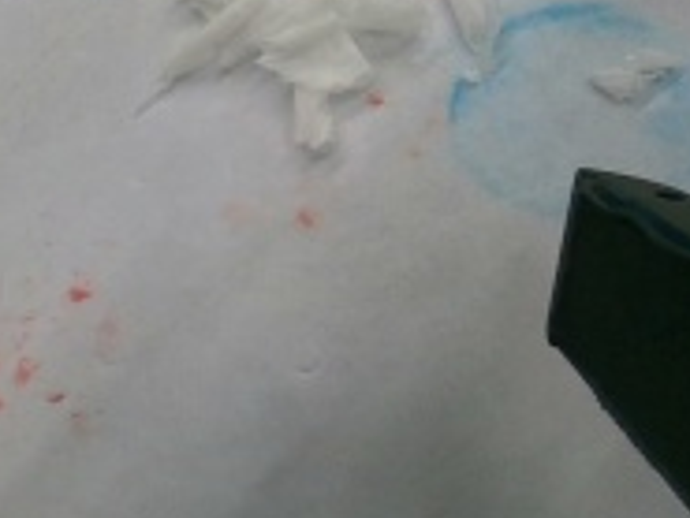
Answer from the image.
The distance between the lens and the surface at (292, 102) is 6.5 in.
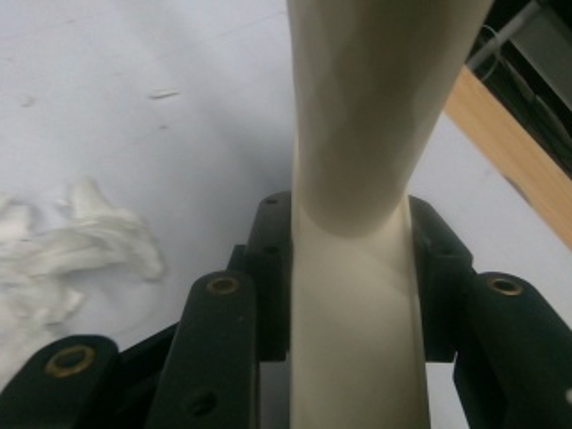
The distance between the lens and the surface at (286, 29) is 8.5 in.
